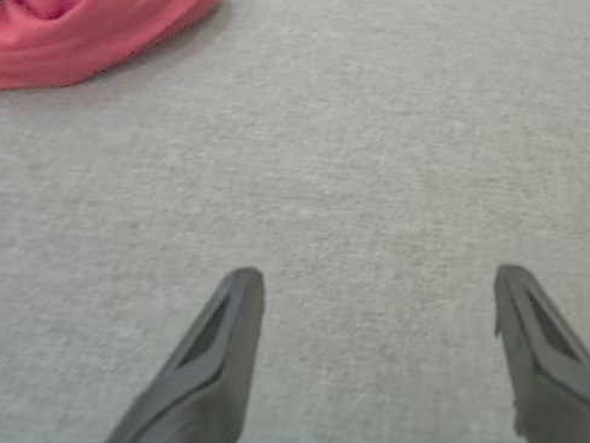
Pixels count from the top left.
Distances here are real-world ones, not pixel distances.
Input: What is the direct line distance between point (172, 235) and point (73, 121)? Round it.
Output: approximately 7 cm
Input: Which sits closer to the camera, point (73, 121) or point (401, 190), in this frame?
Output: point (401, 190)
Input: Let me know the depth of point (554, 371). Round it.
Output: approximately 7 cm
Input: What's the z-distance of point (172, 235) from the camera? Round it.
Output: approximately 18 cm
